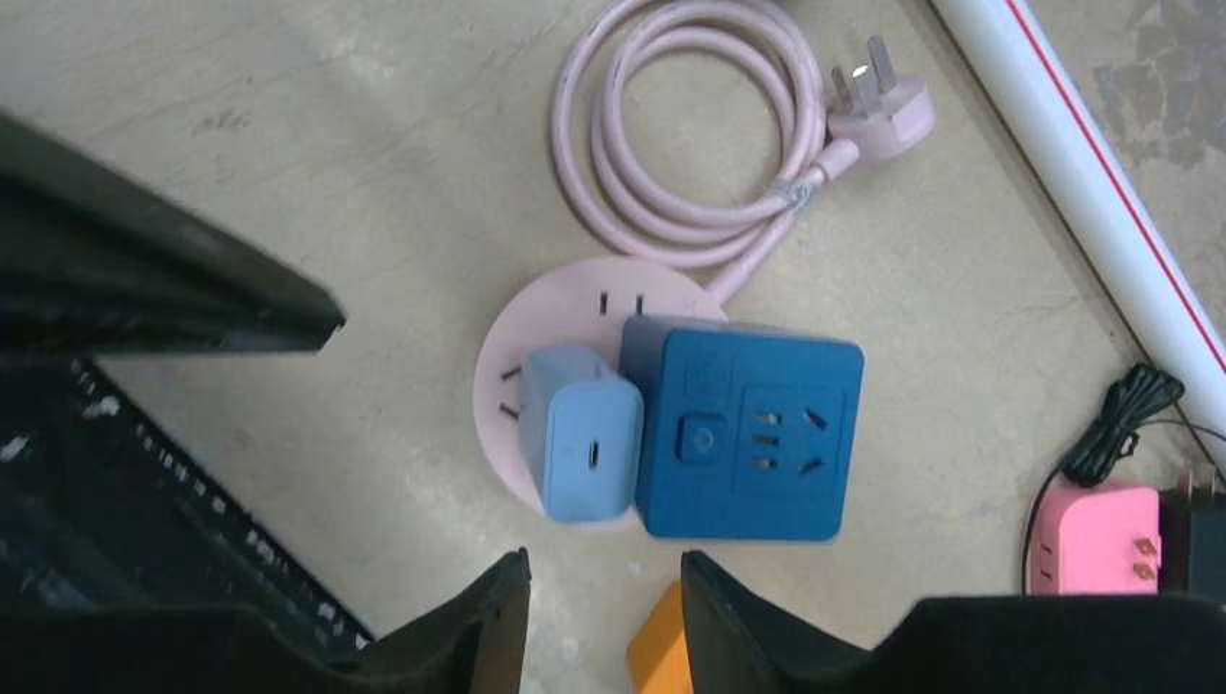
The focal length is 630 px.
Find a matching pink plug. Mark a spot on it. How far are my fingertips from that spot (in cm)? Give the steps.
Where the fingertips would meet: pixel (616, 467), depth ~ 14.8 cm
Matching pink plug: pixel (1087, 512), depth ~ 29.5 cm
Forward = object depth - fingertip depth = 29.5 - 14.8 = 14.7 cm
Right of the fingertips ~ 22.2 cm
Down from the fingertips ~ 4.8 cm
Total distance = sqrt(forward**2 + right**2 + down**2) = sqrt(14.7**2 + 22.2**2 + 4.8**2) = 27.1 cm
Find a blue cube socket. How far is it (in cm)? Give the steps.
Location: (751, 386)
Edge pixels: (643, 424), (850, 444)
Size in the image = sqrt((850 - 643)**2 + (444 - 424)**2) = 208 px
Actual size ~ 6.0 cm
Distance = focal length * actual size / size in the image = 630 * 6.0 / 208 = 18.2 cm
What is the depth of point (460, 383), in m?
0.251
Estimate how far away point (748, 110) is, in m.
0.235
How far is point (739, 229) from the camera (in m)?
0.244
